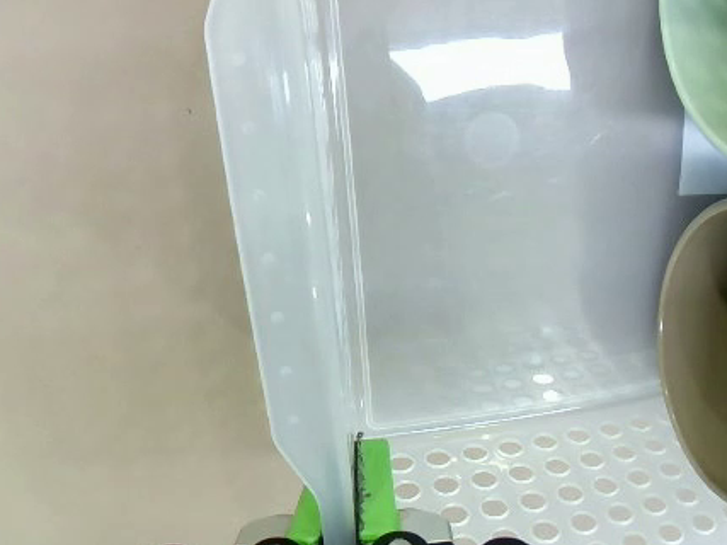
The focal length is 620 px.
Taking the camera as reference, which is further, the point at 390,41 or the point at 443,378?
the point at 443,378

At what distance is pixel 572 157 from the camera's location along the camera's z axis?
0.174 m

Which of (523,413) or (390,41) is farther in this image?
(523,413)

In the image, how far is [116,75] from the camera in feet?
0.486

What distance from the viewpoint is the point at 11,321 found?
0.174 m

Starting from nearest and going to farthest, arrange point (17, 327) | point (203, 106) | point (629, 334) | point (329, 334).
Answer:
point (329, 334) → point (203, 106) → point (17, 327) → point (629, 334)

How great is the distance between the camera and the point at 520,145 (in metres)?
0.171

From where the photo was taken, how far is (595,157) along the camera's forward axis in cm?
17.4

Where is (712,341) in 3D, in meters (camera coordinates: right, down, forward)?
(0.118, 0.022, 0.184)

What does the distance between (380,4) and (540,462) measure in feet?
0.475

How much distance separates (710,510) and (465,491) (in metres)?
0.079

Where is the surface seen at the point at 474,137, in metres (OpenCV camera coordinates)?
(0.031, -0.038, 0.168)

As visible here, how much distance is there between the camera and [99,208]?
0.163 metres

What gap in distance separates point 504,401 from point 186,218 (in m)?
0.119

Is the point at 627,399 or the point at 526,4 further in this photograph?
the point at 627,399

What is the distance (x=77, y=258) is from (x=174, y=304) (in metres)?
0.033

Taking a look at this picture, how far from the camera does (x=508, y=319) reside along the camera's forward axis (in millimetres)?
193

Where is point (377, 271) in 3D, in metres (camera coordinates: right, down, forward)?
(0.004, 0.000, 0.185)

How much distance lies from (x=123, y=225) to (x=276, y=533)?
10.0 cm

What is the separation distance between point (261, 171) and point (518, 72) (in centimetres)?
10.6

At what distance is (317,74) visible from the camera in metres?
0.154

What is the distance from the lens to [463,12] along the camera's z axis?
0.157 metres

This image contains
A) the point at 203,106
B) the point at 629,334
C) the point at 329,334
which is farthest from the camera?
the point at 629,334
